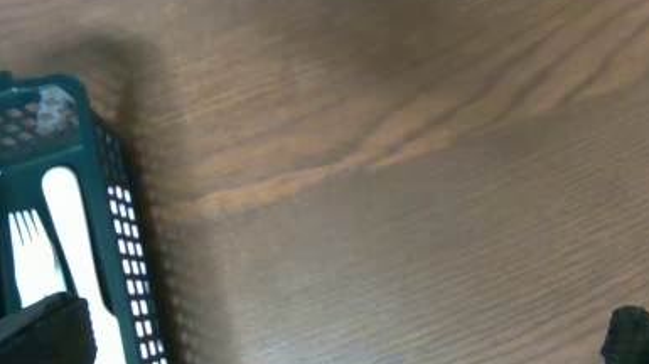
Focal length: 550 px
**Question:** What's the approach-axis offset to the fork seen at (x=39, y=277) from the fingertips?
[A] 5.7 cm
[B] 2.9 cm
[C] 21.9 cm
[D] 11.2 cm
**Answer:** [C] 21.9 cm

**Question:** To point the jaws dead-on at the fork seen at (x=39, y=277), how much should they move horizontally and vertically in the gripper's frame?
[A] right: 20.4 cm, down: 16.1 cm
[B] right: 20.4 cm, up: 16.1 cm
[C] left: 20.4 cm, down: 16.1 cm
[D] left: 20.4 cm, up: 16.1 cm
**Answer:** [C] left: 20.4 cm, down: 16.1 cm

